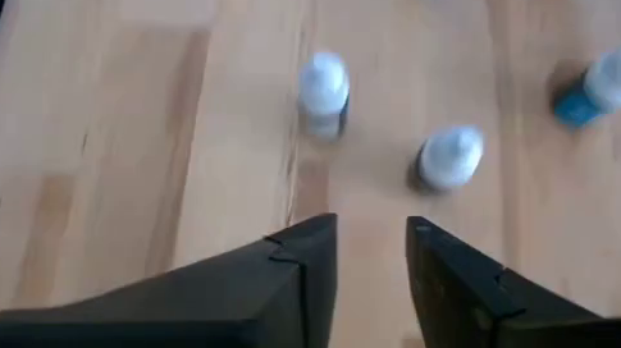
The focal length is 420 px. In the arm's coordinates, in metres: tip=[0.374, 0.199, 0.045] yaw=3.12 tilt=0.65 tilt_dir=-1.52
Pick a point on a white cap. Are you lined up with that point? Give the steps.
White cap: pixel (452, 149)
Where the gripper would land if it went straight down: (372, 249)
Error right in the image ≈ 0.023 m
Error up in the image ≈ 0.026 m
Image right, in the arm's axes = (cos(yaw), sin(yaw)) = (cos(3.12), sin(3.12)) = (-1.000, 0.022)
Image up, in the arm's axes = (-sin(yaw), cos(yaw)) = (-0.022, -1.000)
Move = error right · image right + error up · image up = 0.023 · (-1.000, 0.022) + 0.026 · (-0.022, -1.000) = (-0.024, -0.025) m
Goal = tip + move = (0.374, 0.199) + (-0.024, -0.025) = (0.350, 0.174) m
Distance to move = √((-0.024)² + (-0.025)²) = 0.035 m
Lined up (within 0.02 m)? 0.035 ≥ 0.02, so no
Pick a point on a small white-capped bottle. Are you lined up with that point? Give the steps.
Small white-capped bottle: pixel (324, 77)
Where the gripper would land if it went straight down: (372, 249)
Error right in the image ≈ -0.014 m
Error up in the image ≈ 0.049 m
Image right, in the arm's axes = (cos(yaw), sin(yaw)) = (cos(3.12), sin(3.12)) = (-1.000, 0.022)
Image up, in the arm's axes = (-sin(yaw), cos(yaw)) = (-0.022, -1.000)
Move = error right · image right + error up · image up = -0.014 · (-1.000, 0.022) + 0.049 · (-0.022, -1.000) = (0.013, -0.049) m
Goal = tip + move = (0.374, 0.199) + (0.013, -0.049) = (0.387, 0.150) m
Distance to move = √(0.013² + (-0.049)²) = 0.051 m
Lined up (within 0.02 m)? 0.051 ≥ 0.02, so no
